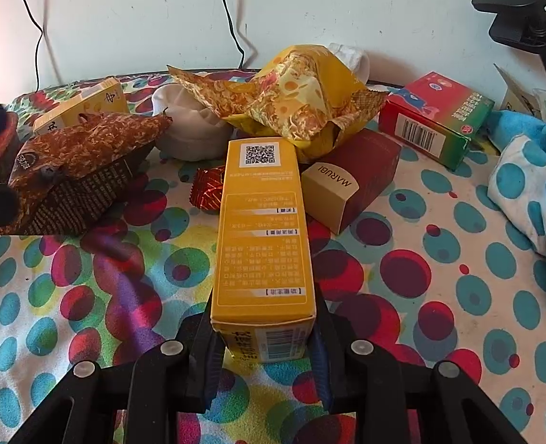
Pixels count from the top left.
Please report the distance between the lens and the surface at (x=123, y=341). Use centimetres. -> I'd say 12.2 cm.
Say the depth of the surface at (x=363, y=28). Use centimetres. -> It's about 26.4 cm away.
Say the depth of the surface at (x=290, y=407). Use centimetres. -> Roughly 10.3 cm from the viewpoint.
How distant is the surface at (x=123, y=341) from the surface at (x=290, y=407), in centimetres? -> That's roughly 8.4 cm.
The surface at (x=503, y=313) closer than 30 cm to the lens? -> yep
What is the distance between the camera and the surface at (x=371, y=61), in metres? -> Roughly 0.287 m.
